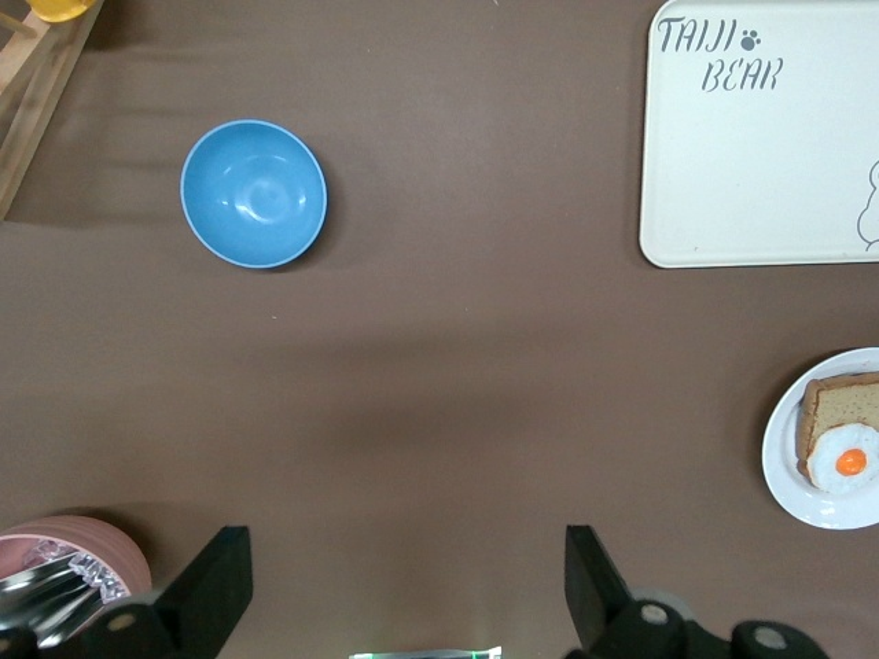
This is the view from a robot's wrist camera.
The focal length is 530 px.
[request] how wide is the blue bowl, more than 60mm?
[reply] Yes.
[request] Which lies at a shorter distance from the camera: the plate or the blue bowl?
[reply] The blue bowl is nearer the lens.
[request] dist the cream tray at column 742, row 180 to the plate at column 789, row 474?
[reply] It's about 343mm.
